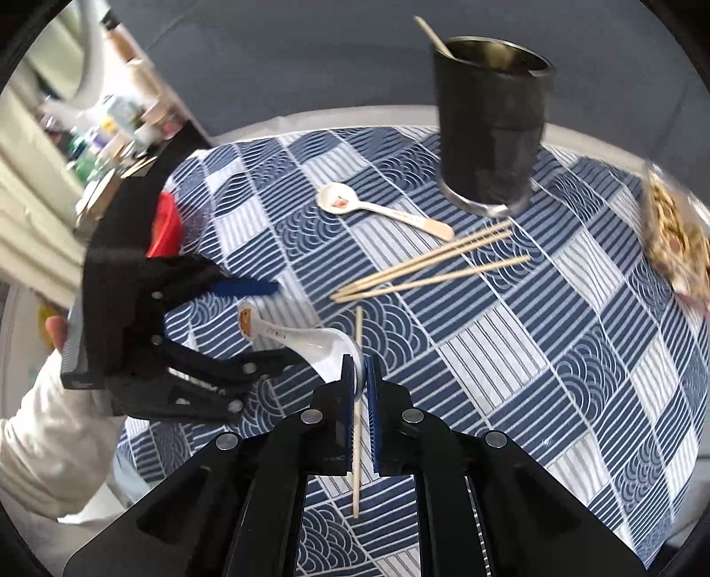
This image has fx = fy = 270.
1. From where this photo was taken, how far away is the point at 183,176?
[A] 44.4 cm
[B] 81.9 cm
[A] 44.4 cm
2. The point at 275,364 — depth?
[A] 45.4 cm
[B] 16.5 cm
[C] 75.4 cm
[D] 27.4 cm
[B] 16.5 cm
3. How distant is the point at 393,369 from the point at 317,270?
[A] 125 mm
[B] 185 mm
[A] 125 mm
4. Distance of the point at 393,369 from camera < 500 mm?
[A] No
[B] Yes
[B] Yes
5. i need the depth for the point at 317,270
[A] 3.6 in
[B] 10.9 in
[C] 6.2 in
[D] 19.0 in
[B] 10.9 in
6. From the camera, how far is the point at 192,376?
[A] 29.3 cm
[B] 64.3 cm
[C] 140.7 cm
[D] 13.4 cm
[D] 13.4 cm
